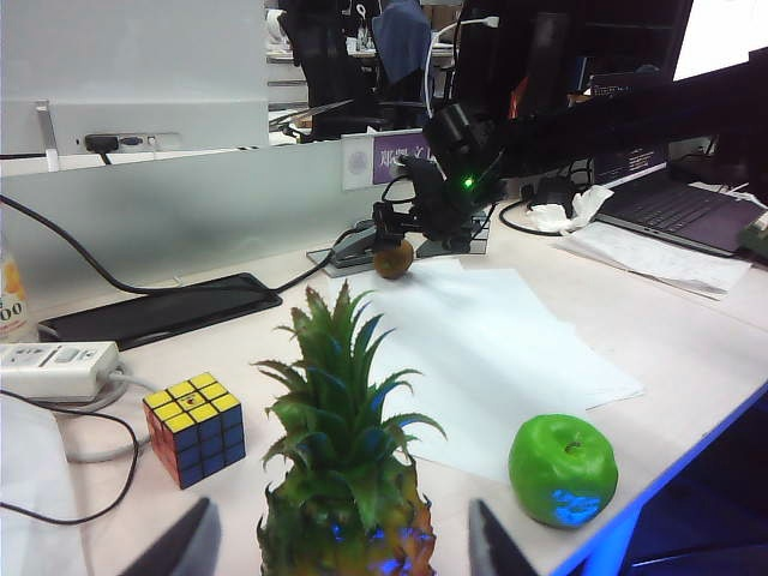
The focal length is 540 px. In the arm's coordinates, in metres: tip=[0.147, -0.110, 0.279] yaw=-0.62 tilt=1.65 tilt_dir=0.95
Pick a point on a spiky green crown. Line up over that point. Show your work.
Spiky green crown: pixel (341, 480)
Where the gripper would land: below the picture
Offset right in the picture ≈ -0.019 m
Offset up in the picture ≈ 0.131 m
Picture right, in the arm's axes = (cos(yaw), sin(yaw)) = (cos(-0.62), sin(-0.62)) = (0.814, -0.581)
Picture up, in the arm's axes = (-sin(yaw), cos(yaw)) = (0.581, 0.814)
Move = offset right × picture right + offset up × picture up = -0.019 × (0.814, -0.581) + 0.131 × (0.581, 0.814) = (0.061, 0.118) m
Goal = tip + move = (0.147, -0.110) + (0.061, 0.118) = (0.208, 0.008) m
Length of the move = √(0.061² + 0.118²) = 0.133 m
Already lined up (within 0.02 m)? 0.133 ≥ 0.02, so no
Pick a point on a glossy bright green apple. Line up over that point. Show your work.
Glossy bright green apple: pixel (563, 469)
Where the gripper would land: below the picture
Offset right in the picture ≈ 0.127 m
Offset up in the picture ≈ 0.235 m
Picture right, in the arm's axes = (cos(yaw), sin(yaw)) = (cos(-0.62), sin(-0.62)) = (0.814, -0.581)
Picture up, in the arm's axes = (-sin(yaw), cos(yaw)) = (0.581, 0.814)
Move = offset right × picture right + offset up × picture up = 0.127 × (0.814, -0.581) + 0.235 × (0.581, 0.814) = (0.240, 0.118) m
Goal = tip + move = (0.147, -0.110) + (0.240, 0.118) = (0.387, 0.008) m
Length of the move = √(0.240² + 0.118²) = 0.267 m
Already lined up (within 0.02 m)? 0.267 ≥ 0.02, so no
